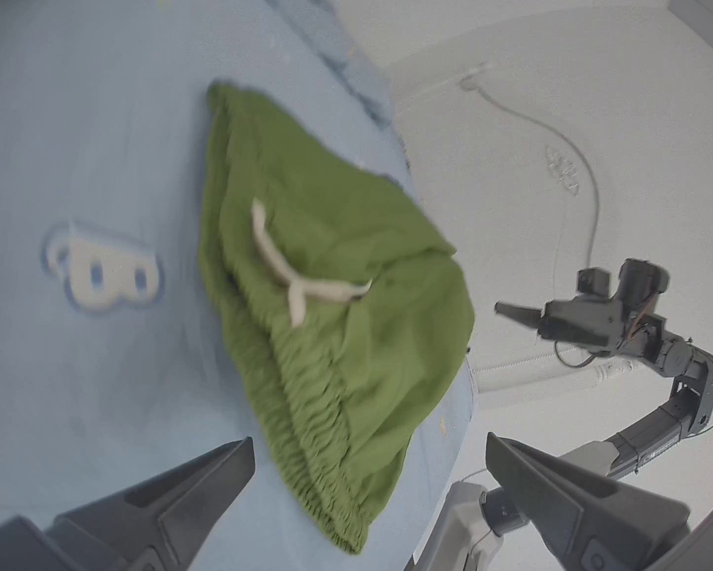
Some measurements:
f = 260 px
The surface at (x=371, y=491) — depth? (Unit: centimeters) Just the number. 15.1
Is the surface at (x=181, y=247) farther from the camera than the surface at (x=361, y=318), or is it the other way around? surface at (x=361, y=318)
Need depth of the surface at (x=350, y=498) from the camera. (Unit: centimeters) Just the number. 12.5
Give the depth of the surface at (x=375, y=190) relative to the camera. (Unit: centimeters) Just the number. 34.9
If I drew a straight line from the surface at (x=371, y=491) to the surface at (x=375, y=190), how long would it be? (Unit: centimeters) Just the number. 34.5
